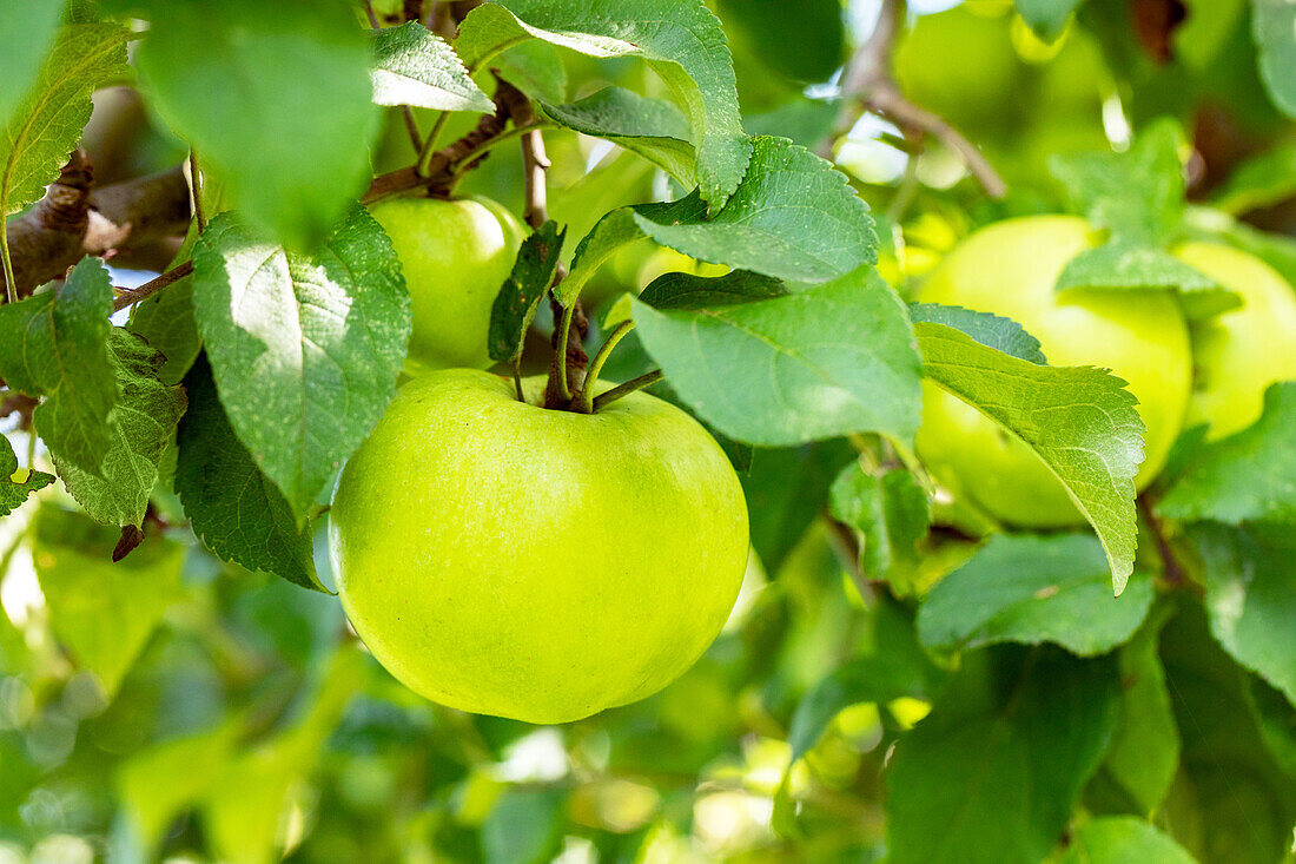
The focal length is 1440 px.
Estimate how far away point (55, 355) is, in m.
0.243
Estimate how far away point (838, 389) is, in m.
0.217
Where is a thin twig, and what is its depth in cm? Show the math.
Position in the image: (197, 191)
Edge pixels: (191, 149), (202, 232)
Size in the image = √((202 − 191)² + (232 − 149)²) = 84 px
Real size ≈ 1.6 cm
Depth = focal length × real size ÷ size in the image = 1440 × 1.6 ÷ 84 = 27.4 cm
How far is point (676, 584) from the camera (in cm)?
26.6
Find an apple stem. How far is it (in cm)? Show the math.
Position in the image: (562, 353)
Edge pixels: (562, 401), (566, 307)
Size in the image = √((566 − 562)² + (401 − 307)²) = 94 px
Real size ≈ 1.8 cm
Depth = focal length × real size ÷ size in the image = 1440 × 1.8 ÷ 94 = 27.6 cm
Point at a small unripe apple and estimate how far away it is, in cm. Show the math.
Position in the image: (535, 545)
Edge pixels: (329, 529), (746, 565)
Size in the image = √((746 − 329)² + (565 − 529)²) = 419 px
Real size ≈ 7.6 cm
Depth = focal length × real size ÷ size in the image = 1440 × 7.6 ÷ 419 = 26.1 cm
